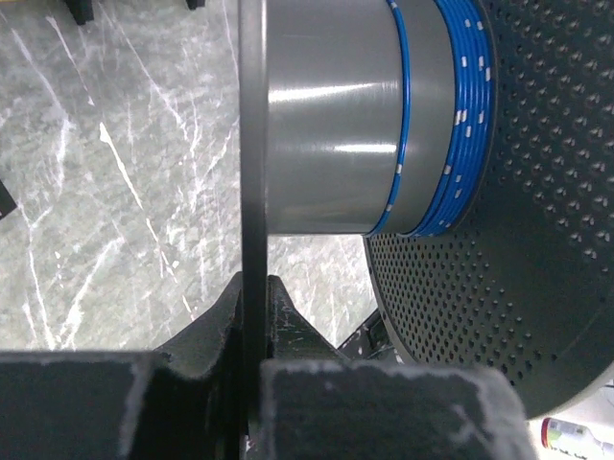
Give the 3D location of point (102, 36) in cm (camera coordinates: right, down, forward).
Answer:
(-22.4, -21.2, 43.6)

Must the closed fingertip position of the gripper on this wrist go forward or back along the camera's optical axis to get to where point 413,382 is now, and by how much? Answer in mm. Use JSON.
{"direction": "back", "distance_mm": 115}

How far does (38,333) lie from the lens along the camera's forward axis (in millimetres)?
378

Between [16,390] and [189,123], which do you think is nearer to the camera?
[16,390]

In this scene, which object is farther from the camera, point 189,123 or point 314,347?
point 189,123

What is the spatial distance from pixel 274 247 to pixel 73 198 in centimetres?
27.3

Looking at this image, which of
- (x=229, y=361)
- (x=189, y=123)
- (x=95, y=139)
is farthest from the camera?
(x=189, y=123)

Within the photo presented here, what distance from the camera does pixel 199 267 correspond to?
0.505 meters

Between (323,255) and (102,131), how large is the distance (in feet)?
1.210

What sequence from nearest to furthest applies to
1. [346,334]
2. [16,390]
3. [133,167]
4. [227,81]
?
1. [16,390]
2. [133,167]
3. [227,81]
4. [346,334]

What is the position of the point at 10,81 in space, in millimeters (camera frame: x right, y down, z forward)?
(-283, -141, 372)

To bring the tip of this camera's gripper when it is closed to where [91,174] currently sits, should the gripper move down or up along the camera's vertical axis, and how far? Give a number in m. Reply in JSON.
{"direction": "up", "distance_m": 0.077}

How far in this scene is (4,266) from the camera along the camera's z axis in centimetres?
36.1

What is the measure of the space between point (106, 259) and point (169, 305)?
9.2cm

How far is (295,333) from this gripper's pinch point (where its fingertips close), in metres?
0.060

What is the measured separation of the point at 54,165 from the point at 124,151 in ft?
0.246

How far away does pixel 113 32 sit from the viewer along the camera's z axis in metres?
0.446

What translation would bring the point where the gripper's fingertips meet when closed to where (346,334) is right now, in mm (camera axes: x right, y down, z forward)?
(82, 156, 544)

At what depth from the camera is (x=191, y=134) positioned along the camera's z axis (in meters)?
0.509

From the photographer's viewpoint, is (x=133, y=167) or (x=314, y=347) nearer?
(x=314, y=347)

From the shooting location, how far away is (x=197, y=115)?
20.27 inches

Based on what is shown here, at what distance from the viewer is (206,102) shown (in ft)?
1.727

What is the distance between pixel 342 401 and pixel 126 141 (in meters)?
0.478

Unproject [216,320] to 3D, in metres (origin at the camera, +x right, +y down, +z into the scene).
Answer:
(-0.022, 0.022, 0.097)

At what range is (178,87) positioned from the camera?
49.9 cm

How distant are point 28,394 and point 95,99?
473 millimetres

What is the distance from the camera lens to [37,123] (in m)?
0.388
